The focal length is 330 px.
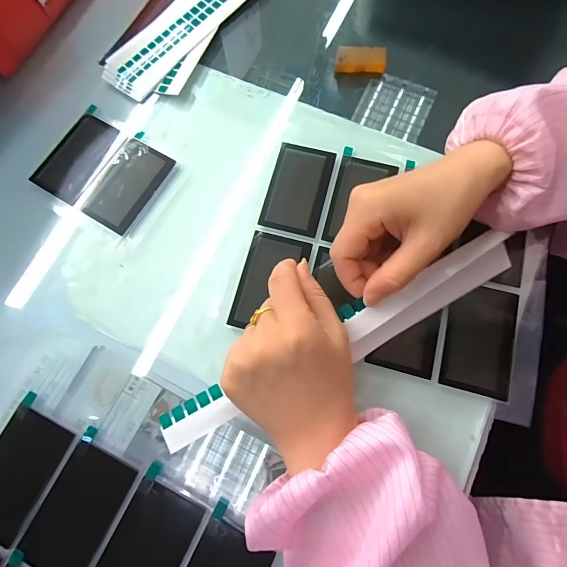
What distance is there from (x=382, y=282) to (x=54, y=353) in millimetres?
272

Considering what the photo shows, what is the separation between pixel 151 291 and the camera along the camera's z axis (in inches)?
11.29

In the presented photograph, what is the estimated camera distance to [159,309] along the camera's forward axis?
283 mm

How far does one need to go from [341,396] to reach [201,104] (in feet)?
0.984

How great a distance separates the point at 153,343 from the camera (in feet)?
0.907

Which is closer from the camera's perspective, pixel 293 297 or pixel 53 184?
pixel 293 297

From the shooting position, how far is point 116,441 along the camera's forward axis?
9.99 inches

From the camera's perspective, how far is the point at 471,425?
0.253m

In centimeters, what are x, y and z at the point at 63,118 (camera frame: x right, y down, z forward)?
(-21.8, -16.3, 32.8)

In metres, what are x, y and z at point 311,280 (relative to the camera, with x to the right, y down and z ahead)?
(0.019, -0.002, 0.225)

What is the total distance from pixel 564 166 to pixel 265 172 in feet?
0.732

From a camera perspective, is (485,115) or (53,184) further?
(53,184)

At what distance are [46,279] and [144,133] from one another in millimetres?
161

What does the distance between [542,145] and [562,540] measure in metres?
0.253

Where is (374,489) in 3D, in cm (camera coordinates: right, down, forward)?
(5.0, 11.3, 18.1)

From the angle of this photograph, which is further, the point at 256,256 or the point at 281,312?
the point at 256,256

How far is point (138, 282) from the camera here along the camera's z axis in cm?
28.9

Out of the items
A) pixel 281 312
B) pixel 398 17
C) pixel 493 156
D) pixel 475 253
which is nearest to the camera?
pixel 281 312

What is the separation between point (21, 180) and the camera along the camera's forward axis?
0.312m

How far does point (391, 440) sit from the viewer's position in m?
0.178

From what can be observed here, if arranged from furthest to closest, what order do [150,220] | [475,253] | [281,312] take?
[150,220], [475,253], [281,312]

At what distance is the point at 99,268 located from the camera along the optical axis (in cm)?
29.3

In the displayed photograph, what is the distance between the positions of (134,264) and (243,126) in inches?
6.56
